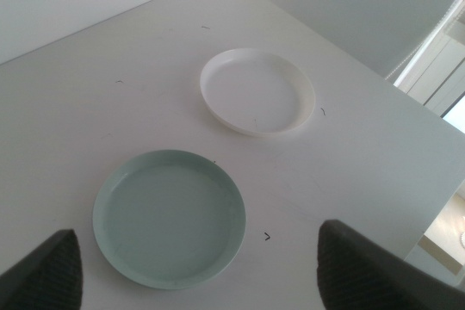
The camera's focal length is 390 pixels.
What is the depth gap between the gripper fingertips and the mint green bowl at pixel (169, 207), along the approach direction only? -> 0.365 m.
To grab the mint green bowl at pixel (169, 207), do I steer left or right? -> Left.
